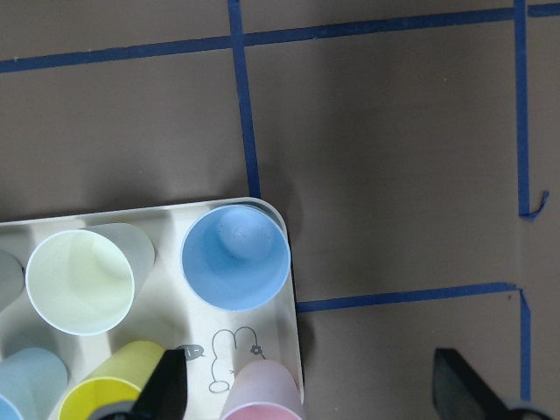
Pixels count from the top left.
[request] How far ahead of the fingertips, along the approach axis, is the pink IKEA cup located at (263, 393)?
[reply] 144 millimeters
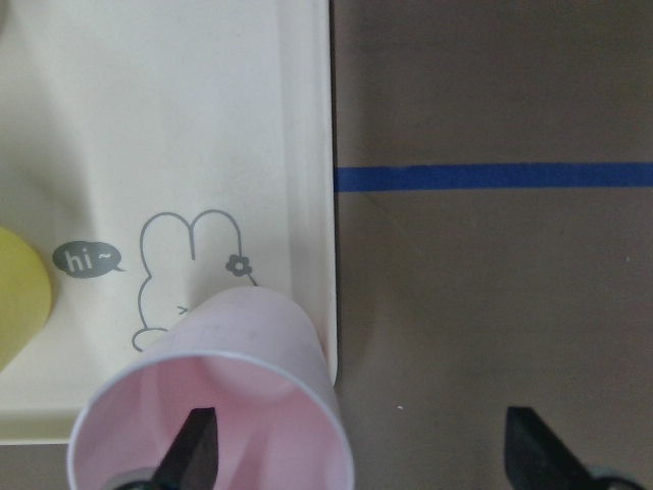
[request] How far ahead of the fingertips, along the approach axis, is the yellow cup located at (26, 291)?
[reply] 22 millimeters
